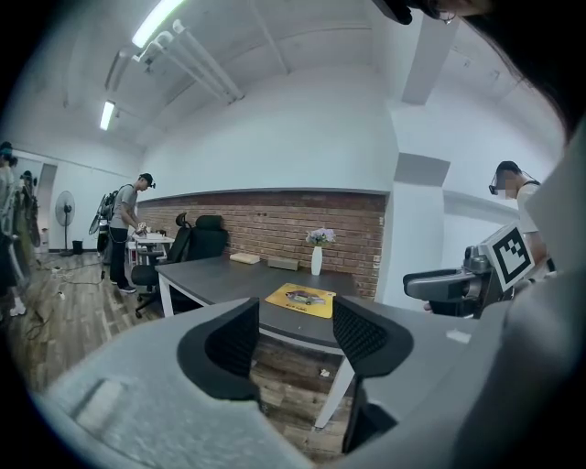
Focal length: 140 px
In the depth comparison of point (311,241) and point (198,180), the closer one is point (311,241).
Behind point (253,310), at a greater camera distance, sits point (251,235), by 1.29 meters.
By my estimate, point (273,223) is 1.30 meters from the camera.
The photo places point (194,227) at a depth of 1.44 meters.
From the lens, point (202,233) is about 1.41 meters away.
